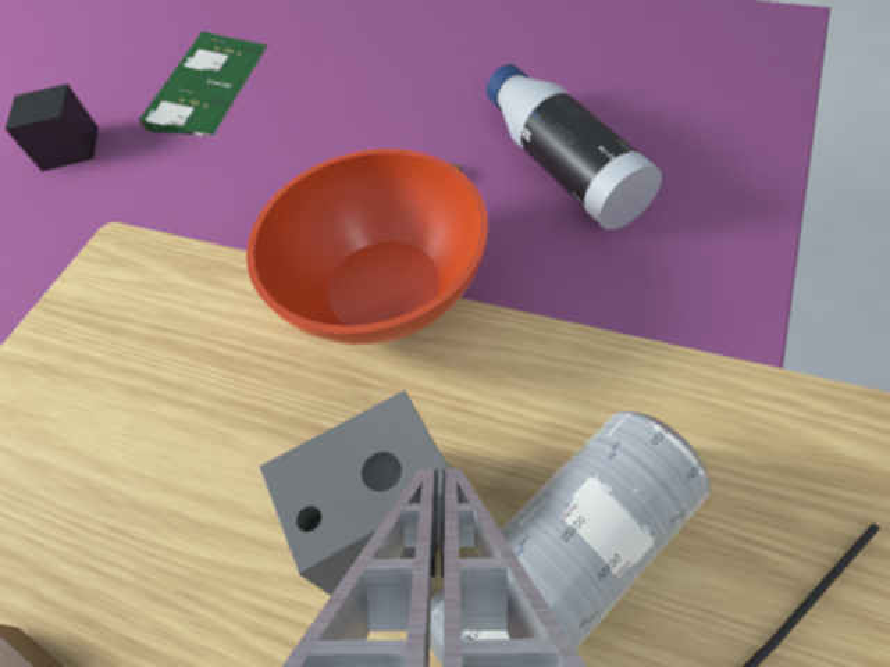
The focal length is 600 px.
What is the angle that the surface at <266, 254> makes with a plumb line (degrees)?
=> roughly 18 degrees
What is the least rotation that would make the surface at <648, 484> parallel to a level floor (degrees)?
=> roughly 17 degrees
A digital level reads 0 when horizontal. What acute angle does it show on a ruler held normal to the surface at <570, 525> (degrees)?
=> roughly 83 degrees
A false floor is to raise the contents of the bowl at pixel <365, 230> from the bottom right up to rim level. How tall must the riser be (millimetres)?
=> roughly 49 millimetres
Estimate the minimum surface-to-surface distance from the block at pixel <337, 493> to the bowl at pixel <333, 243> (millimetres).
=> roughly 44 millimetres
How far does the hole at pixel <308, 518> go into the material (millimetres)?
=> roughly 19 millimetres
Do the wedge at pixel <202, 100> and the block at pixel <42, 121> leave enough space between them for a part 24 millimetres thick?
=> yes
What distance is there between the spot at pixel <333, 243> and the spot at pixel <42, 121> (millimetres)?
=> roughly 262 millimetres
